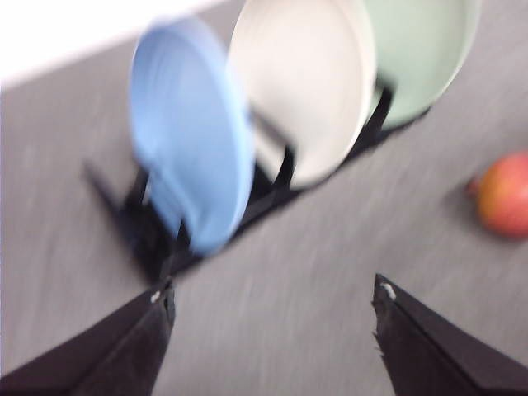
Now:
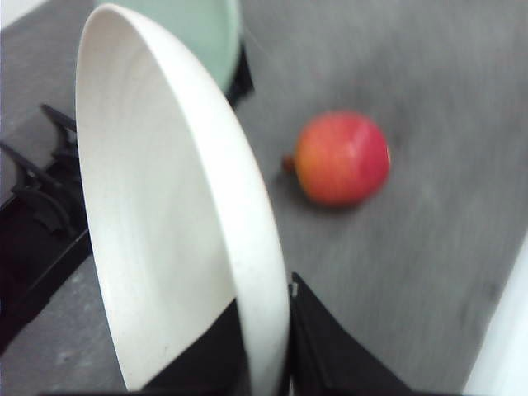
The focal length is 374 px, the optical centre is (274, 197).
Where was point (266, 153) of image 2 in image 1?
[435, 174]
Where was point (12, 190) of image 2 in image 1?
hidden
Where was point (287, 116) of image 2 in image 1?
[456, 150]
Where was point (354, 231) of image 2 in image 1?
[514, 260]
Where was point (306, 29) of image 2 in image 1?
[476, 83]
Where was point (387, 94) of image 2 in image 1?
out of view
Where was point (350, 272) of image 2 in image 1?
[508, 291]
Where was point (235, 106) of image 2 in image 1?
[407, 129]
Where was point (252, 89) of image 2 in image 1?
[424, 119]
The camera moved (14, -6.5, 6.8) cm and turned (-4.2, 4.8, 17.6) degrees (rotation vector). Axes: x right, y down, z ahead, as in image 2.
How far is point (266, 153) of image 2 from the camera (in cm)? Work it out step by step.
Same point in image 1: (435, 174)
Lens distortion: small
With the camera's turn undone = (435, 174) rotated by (4.2, -4.8, -17.6) degrees = (383, 106)
Disparity in x = 383 - 266 = 117 px
Pixels from centre = 383 - 274 = 109 px
Depth = (focal length · move right - pixels from centre · move ahead) / disparity = (374 · 14 - 109 · 6.8) / 117 = (5236 - 741.2) / 117 = 4494.8 / 117 = 38.4 cm
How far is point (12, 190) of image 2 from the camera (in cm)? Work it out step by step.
Same point in image 1: hidden, so can't triangulate
Depth by eye ≈ 37.7 cm
